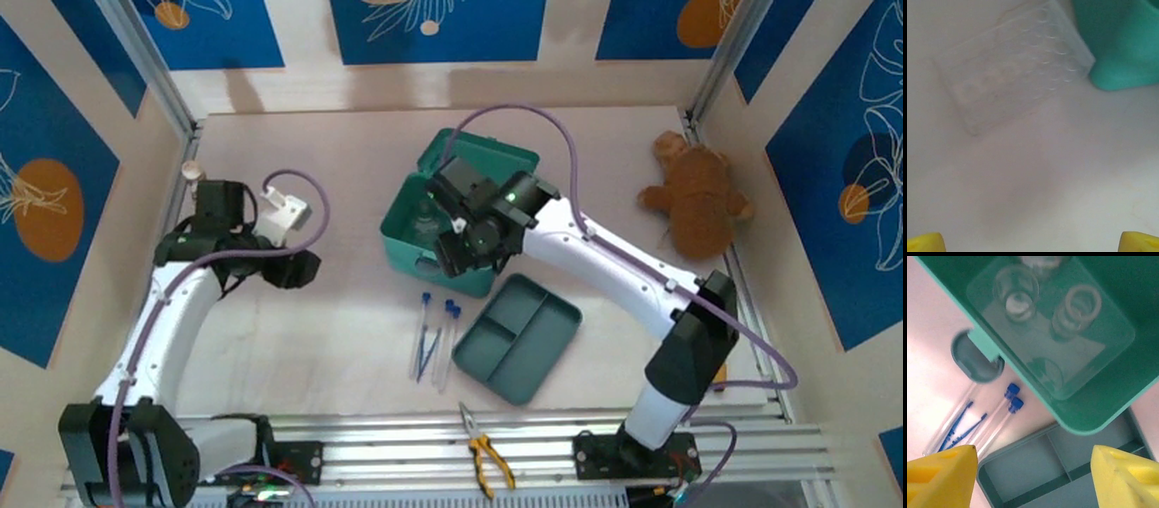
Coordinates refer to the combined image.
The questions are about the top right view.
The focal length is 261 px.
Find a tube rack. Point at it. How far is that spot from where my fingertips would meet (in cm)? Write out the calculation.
Where the fingertips would meet: pixel (1031, 245), depth: about 9.4 cm
Tube rack: pixel (1013, 67), depth: about 27.1 cm
Ahead = object depth - fingertip depth = 27.1 - 9.4 = 17.7 cm
Right of the fingertips: about -1.5 cm
Down from the fingertips: about -12.0 cm
Total distance = sqrt(ahead^2 + right^2 + down^2) = sqrt(17.7^2 + (-1.5)^2 + (-12.0)^2) = 21.4 cm
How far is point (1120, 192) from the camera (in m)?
0.25
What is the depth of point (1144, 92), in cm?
26.9
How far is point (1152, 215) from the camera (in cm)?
24.8
